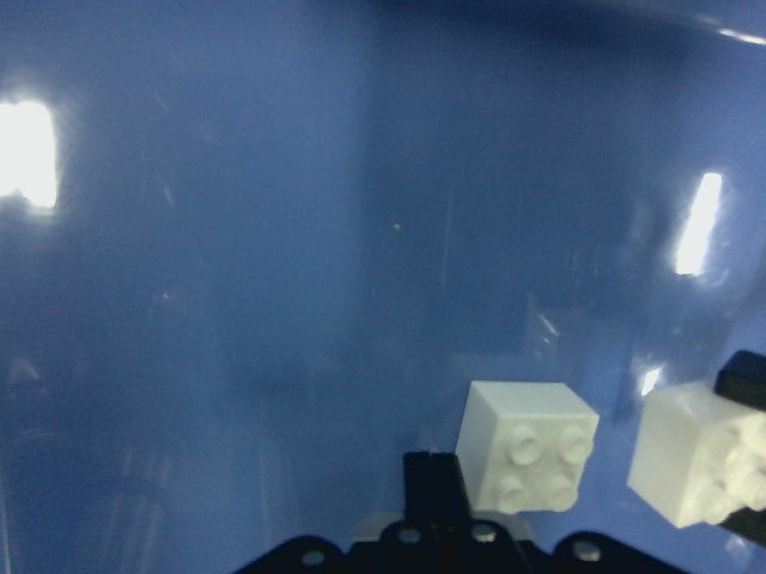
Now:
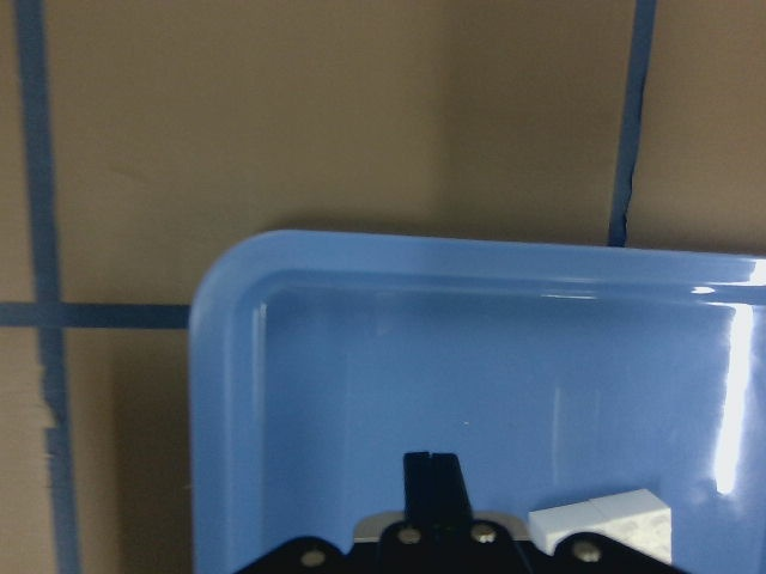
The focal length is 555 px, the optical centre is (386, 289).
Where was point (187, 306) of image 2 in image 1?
out of view
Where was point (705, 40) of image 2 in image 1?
out of view
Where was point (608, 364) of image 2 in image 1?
[655, 153]
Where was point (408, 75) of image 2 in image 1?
out of view
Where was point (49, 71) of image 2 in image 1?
out of view
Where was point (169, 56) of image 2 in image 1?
out of view
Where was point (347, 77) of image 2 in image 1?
out of view
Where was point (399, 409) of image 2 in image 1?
[289, 196]
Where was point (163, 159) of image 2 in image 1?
out of view
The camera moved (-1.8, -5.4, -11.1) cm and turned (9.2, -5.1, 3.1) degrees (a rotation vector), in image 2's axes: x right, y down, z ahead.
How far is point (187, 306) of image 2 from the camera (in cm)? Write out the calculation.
Match in image 1: out of view, so can't triangulate
Estimated depth ≈ 22.5 cm
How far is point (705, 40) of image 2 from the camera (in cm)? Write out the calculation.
Match in image 1: out of view, so can't triangulate
Estimated depth ≈ 24.7 cm
